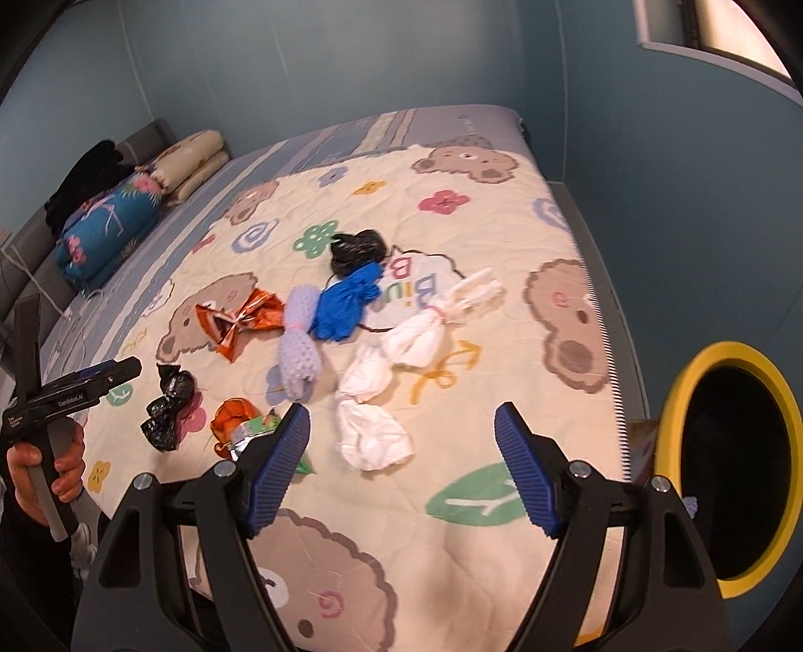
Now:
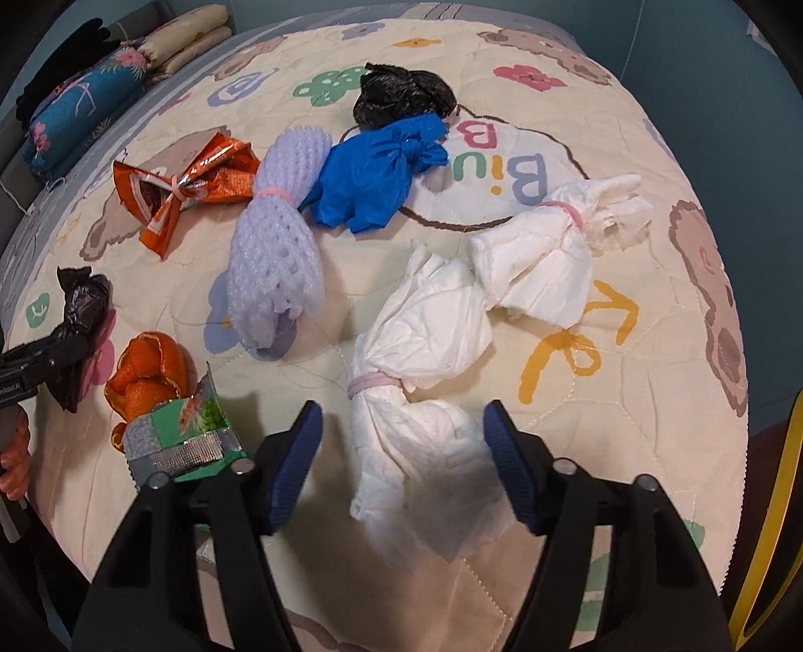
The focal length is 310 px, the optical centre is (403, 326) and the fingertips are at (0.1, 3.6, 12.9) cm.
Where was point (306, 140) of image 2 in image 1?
[306, 293]
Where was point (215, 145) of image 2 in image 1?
[255, 295]
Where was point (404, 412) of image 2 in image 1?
[355, 407]
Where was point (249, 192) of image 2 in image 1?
[279, 323]
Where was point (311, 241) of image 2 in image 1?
[314, 347]
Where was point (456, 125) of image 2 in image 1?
[389, 263]
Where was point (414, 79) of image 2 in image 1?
[360, 241]
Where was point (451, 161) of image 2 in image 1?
[383, 292]
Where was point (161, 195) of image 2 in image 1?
[225, 324]
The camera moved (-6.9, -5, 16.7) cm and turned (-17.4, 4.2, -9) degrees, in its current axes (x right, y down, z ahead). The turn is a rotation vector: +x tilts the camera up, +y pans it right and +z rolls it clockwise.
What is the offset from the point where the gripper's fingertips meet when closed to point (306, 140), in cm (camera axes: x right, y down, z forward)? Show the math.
Match in image 1: (306, 293)
Lens distortion: too large to triangulate
Depth: about 16.7 cm
Right of the camera: about -6.2 cm
Down from the camera: about -12.1 cm
Offset = (right, down, depth) - fingertips = (-6.2, -12.1, 16.7) - (0.1, 3.6, 12.9) = (-6.3, -15.7, 3.8) cm
Would closing now pinch that exact spot? no
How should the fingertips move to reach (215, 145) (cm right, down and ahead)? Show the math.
Match in image 1: (255, 295)
Lens distortion: too large to triangulate
Depth: about 17.6 cm
Right of the camera: about -14.5 cm
Down from the camera: about -14.0 cm
Offset = (right, down, depth) - fingertips = (-14.5, -14.0, 17.6) - (0.1, 3.6, 12.9) = (-14.6, -17.6, 4.7) cm
Would closing now pinch that exact spot? no
